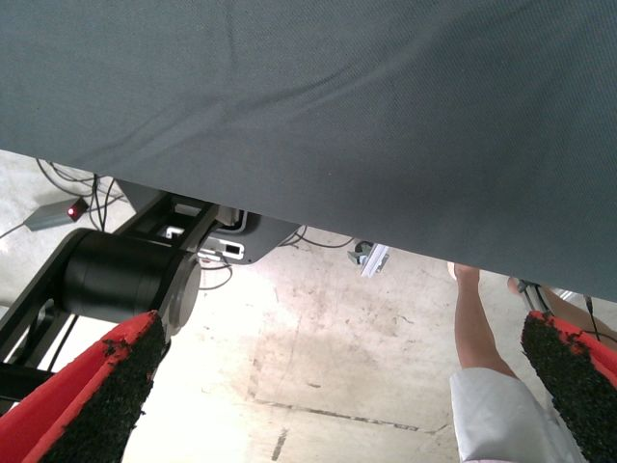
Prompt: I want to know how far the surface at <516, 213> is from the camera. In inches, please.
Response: 8

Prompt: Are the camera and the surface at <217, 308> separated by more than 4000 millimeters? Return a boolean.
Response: False

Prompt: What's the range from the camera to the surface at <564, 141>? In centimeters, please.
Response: 18

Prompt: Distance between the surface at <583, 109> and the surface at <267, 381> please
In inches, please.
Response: 81

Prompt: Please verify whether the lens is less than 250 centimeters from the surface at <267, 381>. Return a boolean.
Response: True

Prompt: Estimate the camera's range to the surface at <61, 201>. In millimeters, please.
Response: 1346

